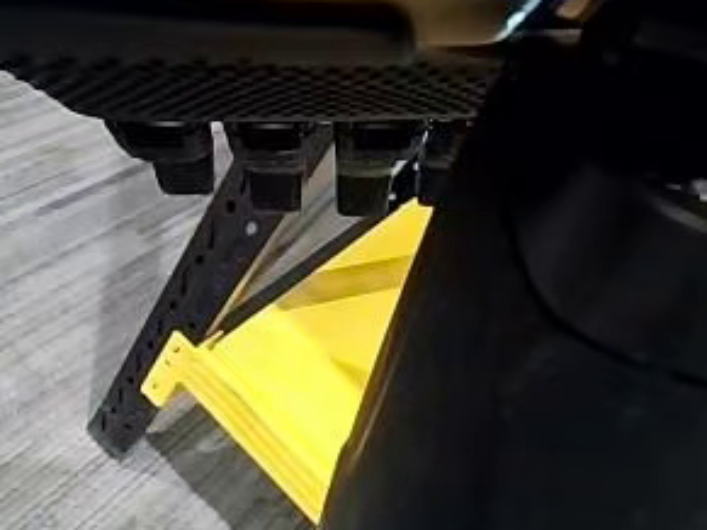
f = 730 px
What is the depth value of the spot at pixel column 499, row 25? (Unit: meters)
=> 0.062
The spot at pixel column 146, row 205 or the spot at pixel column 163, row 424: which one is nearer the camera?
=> spot at pixel column 163, row 424
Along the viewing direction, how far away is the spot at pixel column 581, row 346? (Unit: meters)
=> 0.064
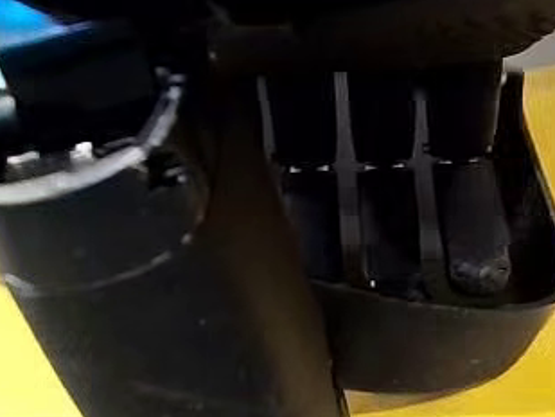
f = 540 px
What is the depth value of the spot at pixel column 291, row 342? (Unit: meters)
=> 0.073
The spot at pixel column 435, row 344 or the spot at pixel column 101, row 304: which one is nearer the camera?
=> spot at pixel column 101, row 304
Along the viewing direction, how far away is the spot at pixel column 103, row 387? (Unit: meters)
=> 0.068
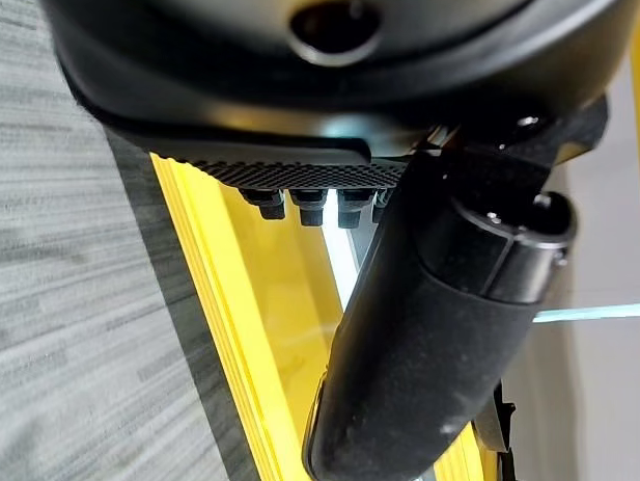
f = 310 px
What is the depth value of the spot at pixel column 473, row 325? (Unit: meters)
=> 0.060
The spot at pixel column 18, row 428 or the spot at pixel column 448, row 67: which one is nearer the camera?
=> spot at pixel column 448, row 67
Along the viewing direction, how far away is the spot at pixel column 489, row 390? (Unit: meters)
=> 0.067
